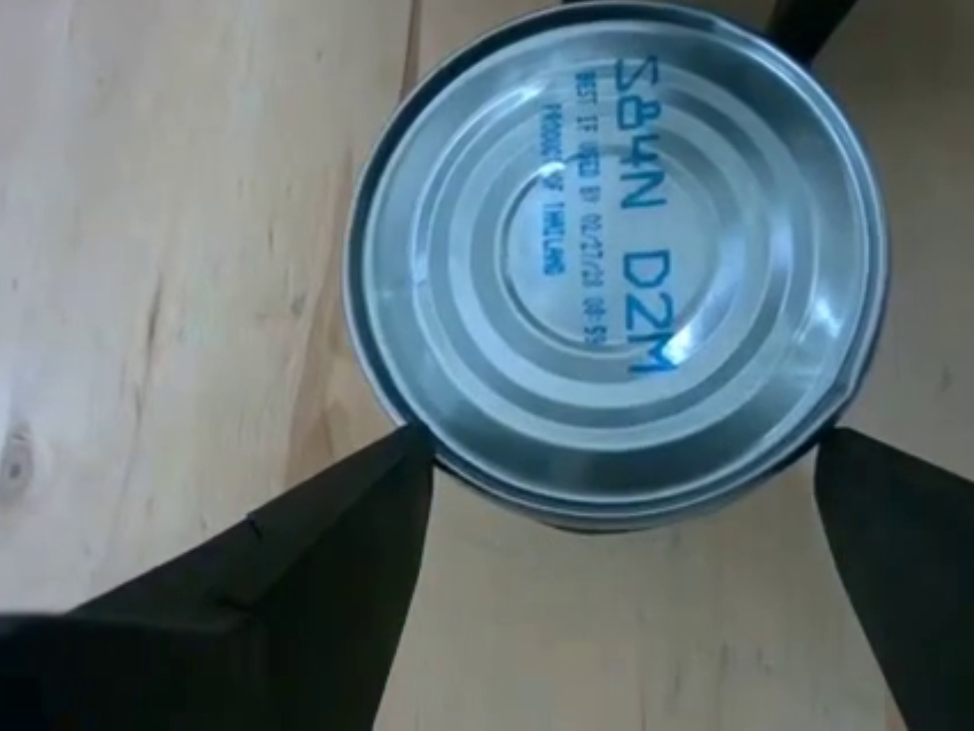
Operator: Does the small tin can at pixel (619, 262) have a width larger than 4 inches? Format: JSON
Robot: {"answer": false}
